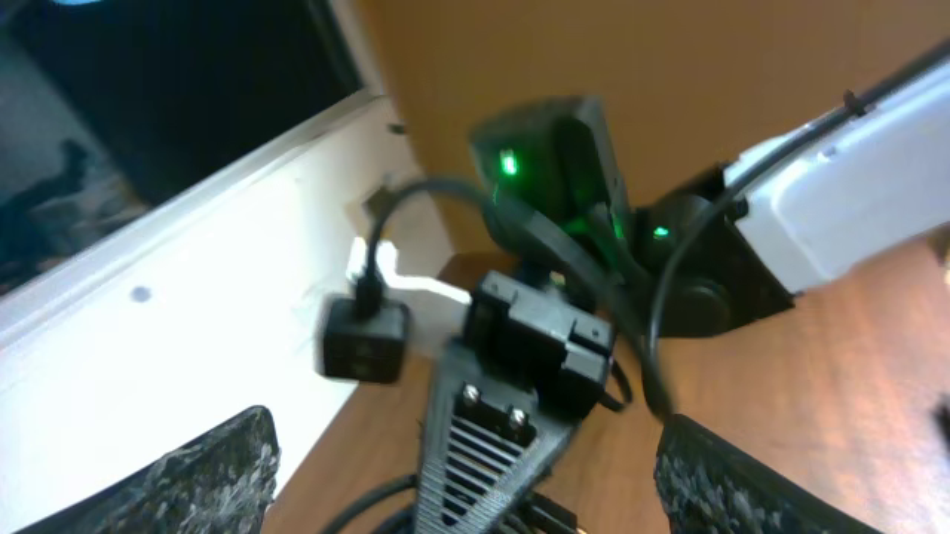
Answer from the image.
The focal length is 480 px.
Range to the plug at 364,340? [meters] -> 0.221 m
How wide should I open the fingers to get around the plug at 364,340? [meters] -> 0.040 m
